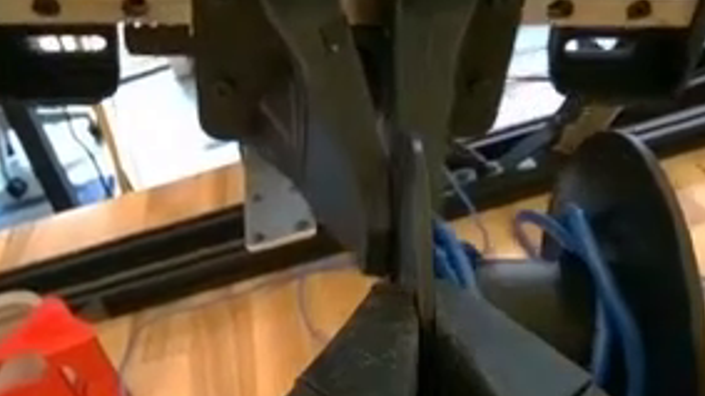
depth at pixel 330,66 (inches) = 6.4
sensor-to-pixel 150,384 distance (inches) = 20.2
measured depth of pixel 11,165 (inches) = 122.6
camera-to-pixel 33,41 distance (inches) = 7.4
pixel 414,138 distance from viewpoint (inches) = 6.3
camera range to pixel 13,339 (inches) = 19.1
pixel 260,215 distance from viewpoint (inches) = 23.9
